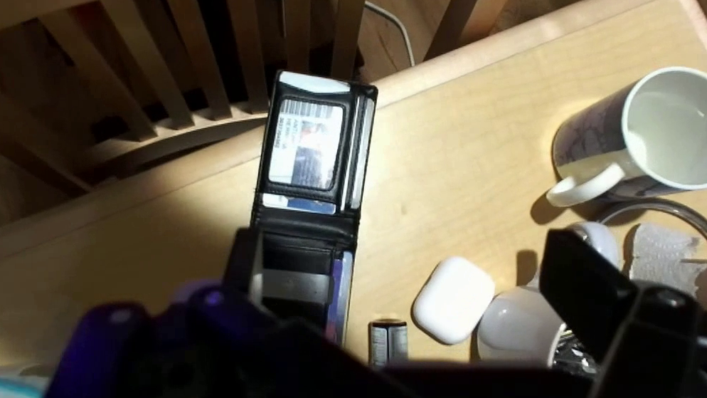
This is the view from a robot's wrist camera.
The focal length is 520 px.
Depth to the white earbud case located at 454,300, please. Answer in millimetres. 387 millimetres
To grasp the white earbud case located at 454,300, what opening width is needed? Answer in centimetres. 4.7 centimetres
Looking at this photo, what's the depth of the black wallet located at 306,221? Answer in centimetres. 38.6 centimetres
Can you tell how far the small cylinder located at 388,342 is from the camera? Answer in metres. 0.371 metres
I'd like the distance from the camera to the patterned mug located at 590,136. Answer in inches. 14.4 inches
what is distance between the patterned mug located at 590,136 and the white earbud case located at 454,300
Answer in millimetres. 150 millimetres
